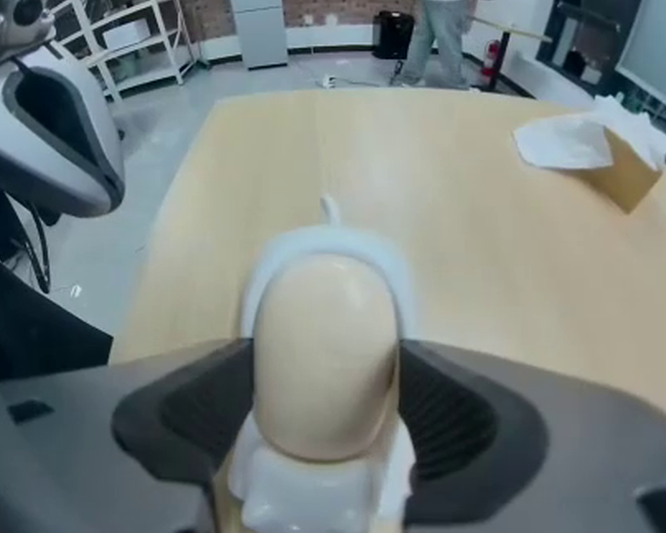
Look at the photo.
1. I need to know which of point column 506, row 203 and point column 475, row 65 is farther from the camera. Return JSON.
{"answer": "point column 475, row 65"}
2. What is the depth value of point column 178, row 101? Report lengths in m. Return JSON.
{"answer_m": 1.83}
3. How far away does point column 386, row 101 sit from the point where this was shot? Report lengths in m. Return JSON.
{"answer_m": 0.32}
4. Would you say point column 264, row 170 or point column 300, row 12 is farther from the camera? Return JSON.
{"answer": "point column 300, row 12"}
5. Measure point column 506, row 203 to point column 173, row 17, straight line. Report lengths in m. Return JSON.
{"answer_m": 3.65}
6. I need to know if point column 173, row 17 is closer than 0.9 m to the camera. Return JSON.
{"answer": false}
